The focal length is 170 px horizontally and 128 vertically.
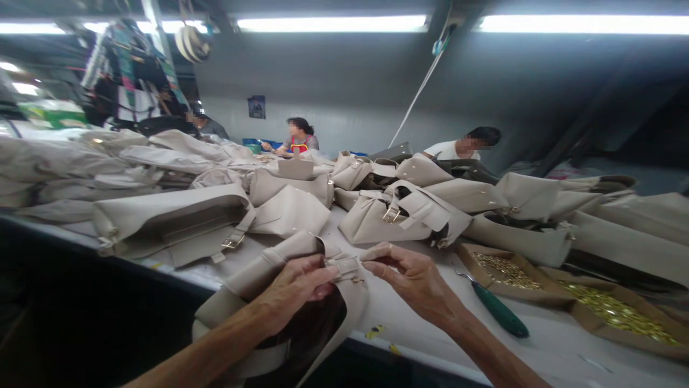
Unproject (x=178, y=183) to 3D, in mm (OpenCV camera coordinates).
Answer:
(-528, -49, 569)

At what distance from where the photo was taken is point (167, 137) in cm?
66.5

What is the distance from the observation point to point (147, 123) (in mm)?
940

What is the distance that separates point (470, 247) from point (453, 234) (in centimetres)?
8.8

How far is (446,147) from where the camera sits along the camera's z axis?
1.552 m

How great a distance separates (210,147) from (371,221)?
2.813 feet

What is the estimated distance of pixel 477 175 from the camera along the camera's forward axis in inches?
24.32

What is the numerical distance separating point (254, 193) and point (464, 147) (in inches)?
67.69

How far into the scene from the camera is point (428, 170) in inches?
24.34

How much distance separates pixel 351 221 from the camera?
0.490 meters

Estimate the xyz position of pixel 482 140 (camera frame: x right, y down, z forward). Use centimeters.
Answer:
(112.9, -55.4, 132.1)

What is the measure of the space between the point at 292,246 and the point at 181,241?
317 millimetres

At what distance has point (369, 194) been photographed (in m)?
0.517

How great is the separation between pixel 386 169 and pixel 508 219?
1.505ft

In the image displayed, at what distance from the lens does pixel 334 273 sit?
215 millimetres

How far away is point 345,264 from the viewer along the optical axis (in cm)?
24.3

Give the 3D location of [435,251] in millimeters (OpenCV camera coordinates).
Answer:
(277, 215, 481)
